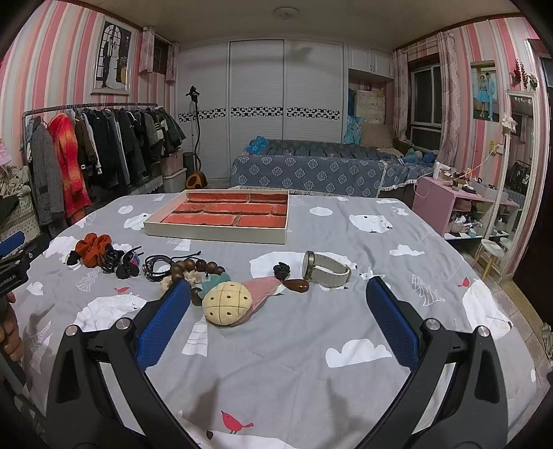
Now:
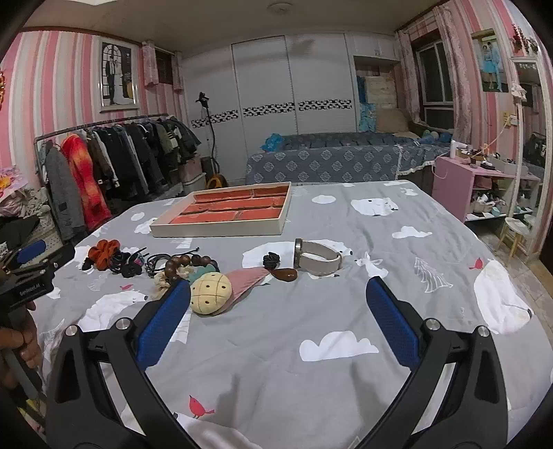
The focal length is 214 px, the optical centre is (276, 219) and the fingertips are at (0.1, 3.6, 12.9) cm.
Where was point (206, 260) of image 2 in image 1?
[213, 266]
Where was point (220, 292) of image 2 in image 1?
[242, 303]
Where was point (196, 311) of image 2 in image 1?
[214, 322]
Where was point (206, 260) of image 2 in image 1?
[213, 267]
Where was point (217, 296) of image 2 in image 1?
[240, 307]
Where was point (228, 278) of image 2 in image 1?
[247, 289]
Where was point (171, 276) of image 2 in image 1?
[180, 283]
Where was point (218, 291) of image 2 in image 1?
[241, 302]
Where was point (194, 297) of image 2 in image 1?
[213, 307]
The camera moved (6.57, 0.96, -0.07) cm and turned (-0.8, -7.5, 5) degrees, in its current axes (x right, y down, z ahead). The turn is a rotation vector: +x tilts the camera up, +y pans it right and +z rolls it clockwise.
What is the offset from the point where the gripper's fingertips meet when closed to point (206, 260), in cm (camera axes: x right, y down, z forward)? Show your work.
Match in image 1: (213, 266)
Lens distortion: small
With the camera's turn undone = (213, 266) rotated by (0.8, 7.5, -5) degrees = (247, 266)
Parallax in x = 247 - 206 = 41 px
Pixels from centre = 247 - 276 = -29 px
Depth = (focal length * move right - pixels from centre * move ahead) / parallax = (214 * 6.57 - (-29) * (-0.07)) / 41 = (1405.98 - 2.03) / 41 = 1403.95 / 41 = 34.2 cm
Right of the camera: about -11.6 cm
Down from the camera: about 6.9 cm
From the fingertips = (right, down, depth) - fingertips = (-11.6, 6.9, 34.2) - (0.1, 3.6, 12.9) = (-11.7, 3.3, 21.3) cm
Would closing now pinch that exact spot? no
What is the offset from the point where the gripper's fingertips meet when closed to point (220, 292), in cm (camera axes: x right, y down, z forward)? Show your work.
Match in image 1: (242, 303)
Lens distortion: small
With the camera's turn undone = (242, 303) rotated by (0.8, 7.5, -5) degrees = (278, 300)
Parallax in x = 278 - 220 = 58 px
Pixels from centre = 278 - 276 = 2 px
Depth = (focal length * move right - pixels from centre * move ahead) / parallax = (214 * 6.57 - 2 * (-0.07)) / 58 = (1405.98 - (-0.14)) / 58 = 1406.12 / 58 = 24.2 cm
Right of the camera: about -6.8 cm
Down from the camera: about 8.8 cm
From the fingertips = (right, down, depth) - fingertips = (-6.8, 8.8, 24.2) - (0.1, 3.6, 12.9) = (-6.9, 5.2, 11.3) cm
Would closing now pinch that exact spot? no
